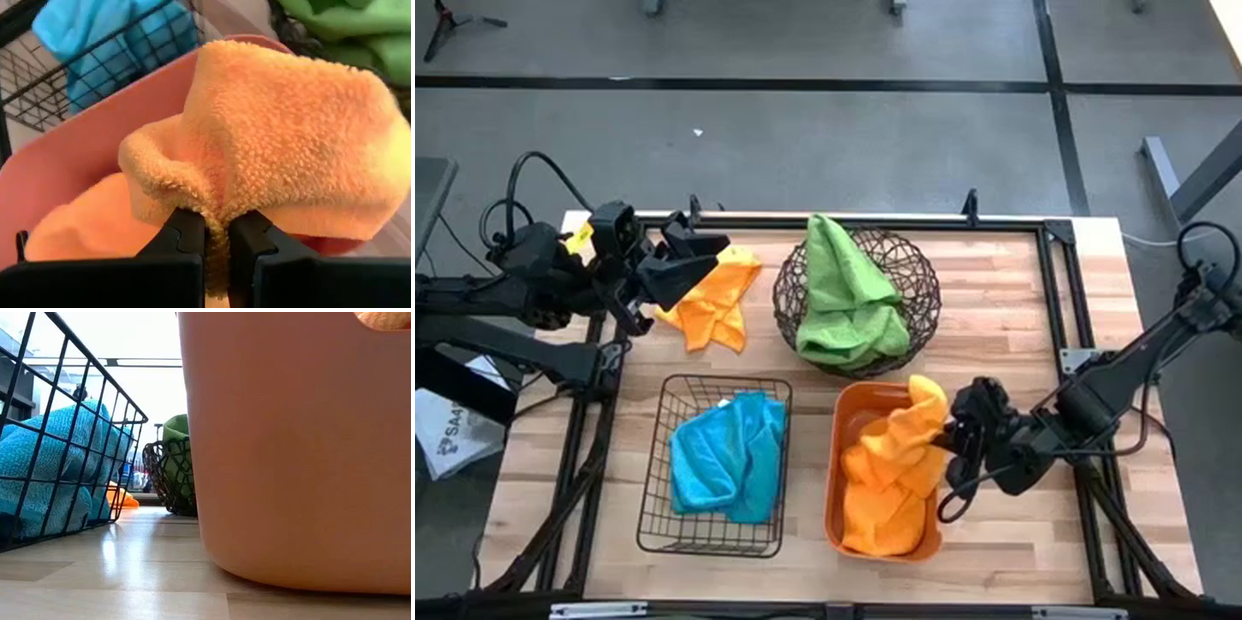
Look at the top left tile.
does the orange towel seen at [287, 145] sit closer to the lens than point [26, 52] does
Yes.

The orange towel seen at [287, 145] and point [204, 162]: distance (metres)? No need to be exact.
0.03 m.

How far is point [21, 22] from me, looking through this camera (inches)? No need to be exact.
21 in.

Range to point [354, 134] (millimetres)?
94 mm.

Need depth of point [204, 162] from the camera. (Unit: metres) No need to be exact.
0.10 m.

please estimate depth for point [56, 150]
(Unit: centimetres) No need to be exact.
26 cm.

